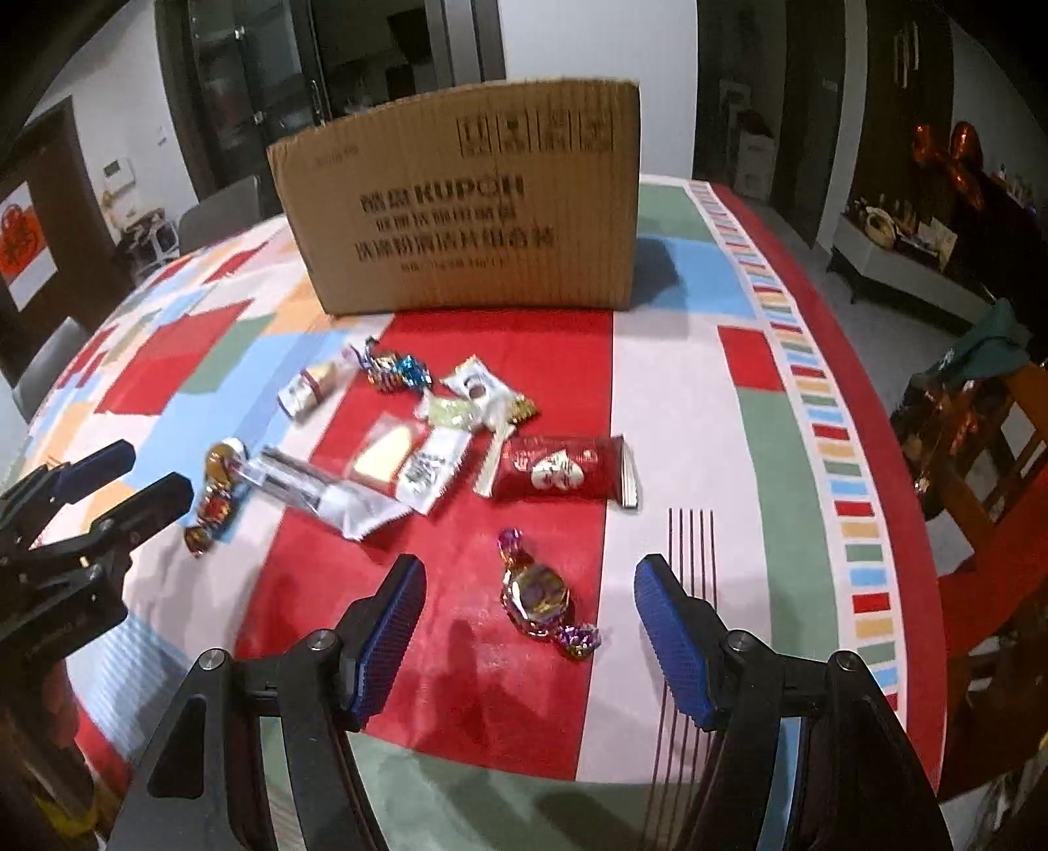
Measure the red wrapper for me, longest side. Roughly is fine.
0.06 m
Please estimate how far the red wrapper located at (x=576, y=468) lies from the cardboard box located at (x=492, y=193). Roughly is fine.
0.16 m
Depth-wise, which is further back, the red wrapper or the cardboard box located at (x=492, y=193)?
The cardboard box
